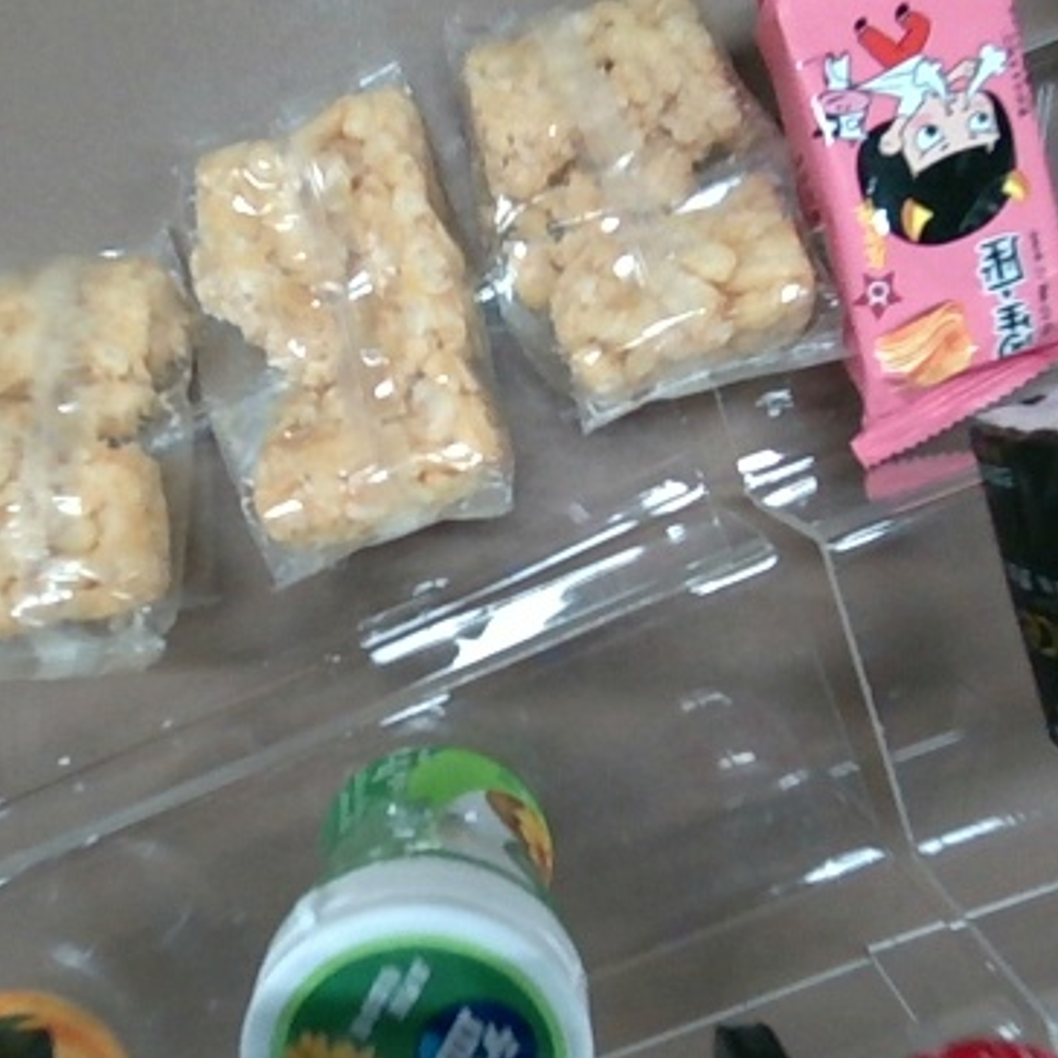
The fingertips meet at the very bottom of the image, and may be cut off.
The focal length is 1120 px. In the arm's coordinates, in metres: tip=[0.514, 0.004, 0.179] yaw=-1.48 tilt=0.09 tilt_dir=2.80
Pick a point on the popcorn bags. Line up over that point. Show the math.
Popcorn bags: pixel (353, 347)
Going straight down, the gripper lands at: (405, 985)
Gap right in the picture: about -0.021 m
Gap up in the picture: about 0.101 m
Picture right, in the arm's axes = (cos(yaw), sin(yaw)) = (cos(-1.48), sin(-1.48)) = (0.091, -0.996)
Picture up, in the arm's axes = (-sin(yaw), cos(yaw)) = (0.996, 0.091)
Move = gap right * picture right + gap up * picture up = -0.021 * (0.091, -0.996) + 0.101 * (0.996, 0.091) = (0.099, 0.030) m
Target = tip + move = (0.514, 0.004) + (0.099, 0.030) = (0.613, 0.034) m
Distance to move = sqrt(0.099^2 + 0.030^2) = 0.103 m
Already lined up (within 0.02 m)? 0.103 >= 0.02, so no
